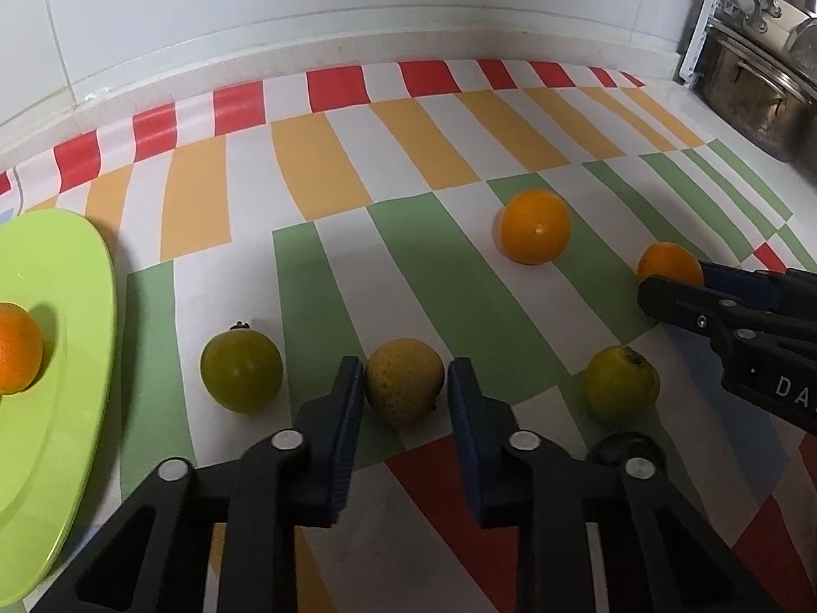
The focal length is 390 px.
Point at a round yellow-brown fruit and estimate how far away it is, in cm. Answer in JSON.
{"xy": [405, 381], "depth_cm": 11.0}
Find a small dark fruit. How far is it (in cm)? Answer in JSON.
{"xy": [624, 450], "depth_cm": 9.6}
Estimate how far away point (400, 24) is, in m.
0.267
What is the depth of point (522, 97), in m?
0.291
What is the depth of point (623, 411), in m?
0.111
